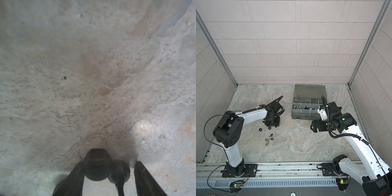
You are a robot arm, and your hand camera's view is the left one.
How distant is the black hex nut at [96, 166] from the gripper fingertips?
1.6 cm
